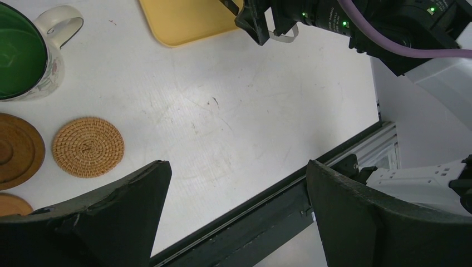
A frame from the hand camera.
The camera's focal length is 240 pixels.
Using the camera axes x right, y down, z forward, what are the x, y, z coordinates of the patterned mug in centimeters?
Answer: (-29.1, -10.2, 33.4)
